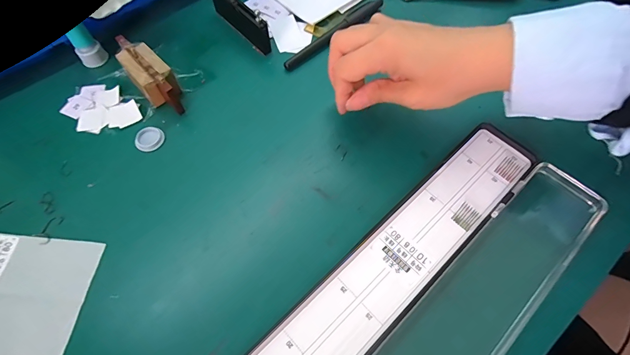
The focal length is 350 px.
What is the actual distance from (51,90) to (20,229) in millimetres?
142

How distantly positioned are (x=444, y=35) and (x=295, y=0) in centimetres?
22.4

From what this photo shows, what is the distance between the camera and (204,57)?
1.180 feet

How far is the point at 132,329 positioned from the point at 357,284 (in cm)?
15.9

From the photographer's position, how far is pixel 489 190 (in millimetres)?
276

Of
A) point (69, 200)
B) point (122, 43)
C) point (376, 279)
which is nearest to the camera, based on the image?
point (376, 279)

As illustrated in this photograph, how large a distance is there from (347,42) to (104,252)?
0.806 feet

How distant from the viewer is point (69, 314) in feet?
0.789

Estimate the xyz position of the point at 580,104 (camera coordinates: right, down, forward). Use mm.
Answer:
(170, -47, 223)

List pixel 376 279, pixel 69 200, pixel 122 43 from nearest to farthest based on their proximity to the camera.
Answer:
pixel 376 279 < pixel 69 200 < pixel 122 43

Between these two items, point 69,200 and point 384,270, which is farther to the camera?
point 69,200

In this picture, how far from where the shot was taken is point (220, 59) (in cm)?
35.6

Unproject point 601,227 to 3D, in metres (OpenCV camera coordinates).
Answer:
(0.246, 0.043, 0.298)

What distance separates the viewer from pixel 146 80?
11.97 inches

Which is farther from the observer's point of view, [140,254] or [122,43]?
[122,43]

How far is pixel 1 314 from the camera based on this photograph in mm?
240

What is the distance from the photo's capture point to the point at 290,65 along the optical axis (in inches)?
13.64

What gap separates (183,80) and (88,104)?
0.294ft

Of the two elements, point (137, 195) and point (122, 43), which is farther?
point (122, 43)

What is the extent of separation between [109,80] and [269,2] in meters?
0.188

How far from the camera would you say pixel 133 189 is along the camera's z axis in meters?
0.287

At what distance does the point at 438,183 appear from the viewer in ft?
0.912

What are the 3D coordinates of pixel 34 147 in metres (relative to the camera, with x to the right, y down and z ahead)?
(-0.247, -0.026, 0.306)
